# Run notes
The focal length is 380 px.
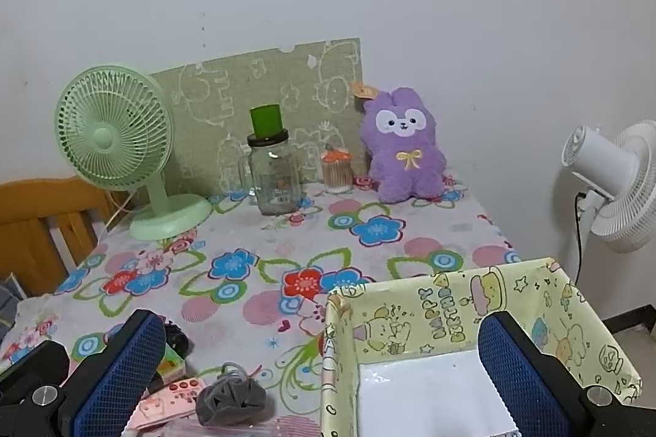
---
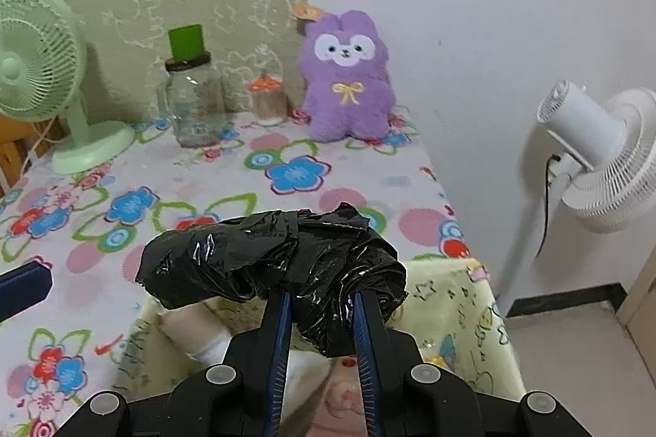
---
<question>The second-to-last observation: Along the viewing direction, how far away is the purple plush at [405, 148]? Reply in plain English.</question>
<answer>Roughly 62.9 centimeters from the viewpoint.</answer>
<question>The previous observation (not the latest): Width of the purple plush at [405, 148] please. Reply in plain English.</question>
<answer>Close to 12.3 centimeters.</answer>
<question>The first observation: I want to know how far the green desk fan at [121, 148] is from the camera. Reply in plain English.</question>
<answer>About 52.8 centimeters.</answer>
